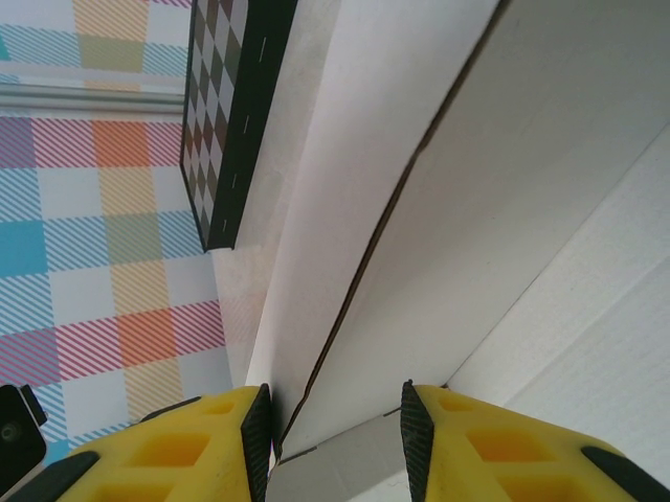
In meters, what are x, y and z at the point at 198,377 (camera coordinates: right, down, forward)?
(-0.235, 0.223, 0.731)

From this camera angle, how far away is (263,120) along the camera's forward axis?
0.422 m

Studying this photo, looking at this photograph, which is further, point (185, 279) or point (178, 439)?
point (185, 279)

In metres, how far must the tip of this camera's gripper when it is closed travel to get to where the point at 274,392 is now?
0.015

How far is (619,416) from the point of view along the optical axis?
0.504ft

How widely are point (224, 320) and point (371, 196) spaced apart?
66.0 cm

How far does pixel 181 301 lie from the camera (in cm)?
74.0

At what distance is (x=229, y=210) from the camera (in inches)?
20.16

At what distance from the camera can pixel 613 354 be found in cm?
15.3

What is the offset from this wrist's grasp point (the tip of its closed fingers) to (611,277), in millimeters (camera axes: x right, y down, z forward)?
(102, -26, 57)

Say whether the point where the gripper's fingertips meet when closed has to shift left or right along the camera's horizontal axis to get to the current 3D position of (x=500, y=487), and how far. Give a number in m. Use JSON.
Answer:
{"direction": "right", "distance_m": 0.021}

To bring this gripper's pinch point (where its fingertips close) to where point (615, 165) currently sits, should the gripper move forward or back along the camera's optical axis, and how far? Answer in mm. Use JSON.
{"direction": "forward", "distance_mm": 36}

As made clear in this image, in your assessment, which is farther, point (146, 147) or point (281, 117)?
point (146, 147)

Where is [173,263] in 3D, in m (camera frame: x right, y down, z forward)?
(-0.285, 0.019, 0.745)

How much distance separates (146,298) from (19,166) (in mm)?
290

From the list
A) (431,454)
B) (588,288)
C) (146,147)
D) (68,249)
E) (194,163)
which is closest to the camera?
(431,454)

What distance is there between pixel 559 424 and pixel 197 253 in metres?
0.690

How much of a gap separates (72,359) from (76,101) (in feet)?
1.411

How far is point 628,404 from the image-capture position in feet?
0.493

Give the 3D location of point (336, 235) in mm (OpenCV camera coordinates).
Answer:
(1, -3, 72)

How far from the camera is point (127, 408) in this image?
26.46 inches

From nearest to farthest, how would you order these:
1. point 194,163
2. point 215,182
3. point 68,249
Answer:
point 215,182 < point 194,163 < point 68,249

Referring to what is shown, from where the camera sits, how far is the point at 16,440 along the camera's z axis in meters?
0.186

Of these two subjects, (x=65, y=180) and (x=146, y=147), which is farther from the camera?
(x=146, y=147)

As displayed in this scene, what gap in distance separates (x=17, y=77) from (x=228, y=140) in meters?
0.469

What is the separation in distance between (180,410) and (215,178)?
431 millimetres

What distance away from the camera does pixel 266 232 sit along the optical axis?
462 mm
